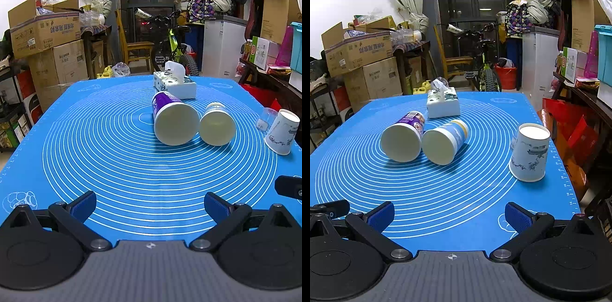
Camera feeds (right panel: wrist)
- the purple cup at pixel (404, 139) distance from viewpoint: 12.3 in
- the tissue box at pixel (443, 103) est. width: 3.4 in
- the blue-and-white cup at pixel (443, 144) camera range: 11.7 in
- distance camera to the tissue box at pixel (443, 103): 17.9 in
